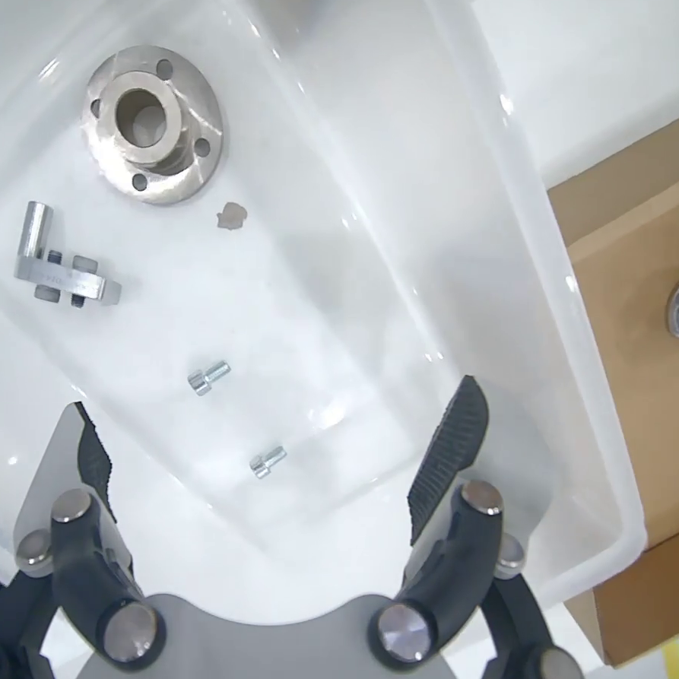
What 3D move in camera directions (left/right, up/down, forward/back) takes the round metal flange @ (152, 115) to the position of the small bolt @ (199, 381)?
9 mm right, then 118 mm down, then 54 mm forward.
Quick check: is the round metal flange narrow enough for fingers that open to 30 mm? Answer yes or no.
No.
